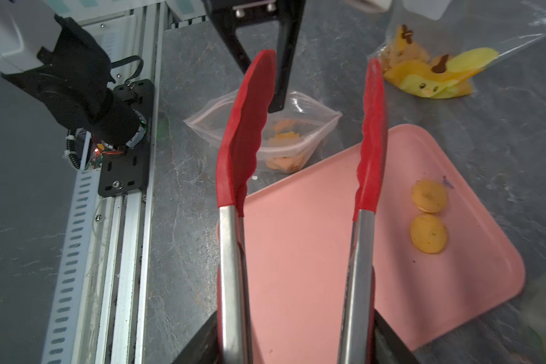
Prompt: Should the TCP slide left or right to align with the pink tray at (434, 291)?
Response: right

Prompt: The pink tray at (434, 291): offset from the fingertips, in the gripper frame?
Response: right: 15.1 cm, then down: 11.1 cm, then forward: 12.1 cm

